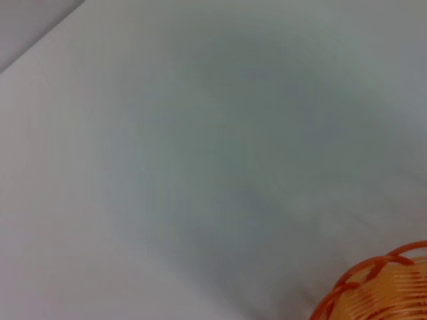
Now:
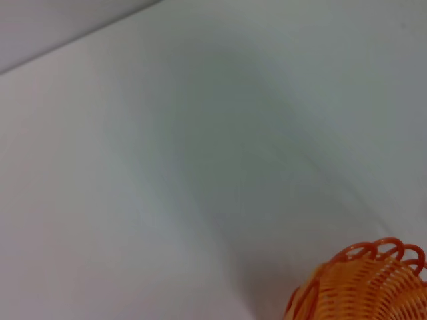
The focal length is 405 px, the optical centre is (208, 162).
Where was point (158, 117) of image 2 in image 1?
[136, 115]
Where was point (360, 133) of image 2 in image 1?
[387, 61]
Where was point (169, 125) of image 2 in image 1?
[151, 121]
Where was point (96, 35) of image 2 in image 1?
[47, 45]
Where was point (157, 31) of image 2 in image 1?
[114, 19]
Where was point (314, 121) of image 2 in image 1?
[324, 64]
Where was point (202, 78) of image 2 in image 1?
[176, 55]
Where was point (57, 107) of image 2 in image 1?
[22, 138]
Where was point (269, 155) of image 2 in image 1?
[278, 121]
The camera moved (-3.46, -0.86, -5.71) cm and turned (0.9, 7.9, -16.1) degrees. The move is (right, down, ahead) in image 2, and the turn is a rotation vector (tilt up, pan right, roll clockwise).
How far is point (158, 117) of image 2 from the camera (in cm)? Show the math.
Same point in image 1: (136, 115)
Lens distortion: small
With the camera's turn undone = (136, 115) rotated by (-0.9, -7.9, 16.1) degrees = (93, 93)
Parallax in x = 93 - 158 = -65 px
Pixels from centre = 93 - 208 = -115 px
Depth = (focal length × move right - pixels from centre × move ahead) / parallax = (405 × (-3.46) - (-115) × (-5.71)) / (-65) = (-1401.3 - 656.65) / (-65) = -2057.95 / (-65) = 31.7 cm
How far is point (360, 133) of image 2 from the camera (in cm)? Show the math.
Same point in image 1: (387, 61)
Lens distortion: small
With the camera's turn undone = (387, 61) rotated by (-0.9, -7.9, 16.1) degrees = (342, 116)
Parallax in x = 342 - 360 = -18 px
Pixels from centre = 342 - 208 = 134 px
Depth = (focal length × move right - pixels from centre × move ahead) / parallax = (405 × (-3.46) - 134 × (-5.71)) / (-18) = (-1401.3 - (-765.14)) / (-18) = -636.16 / (-18) = 35.3 cm
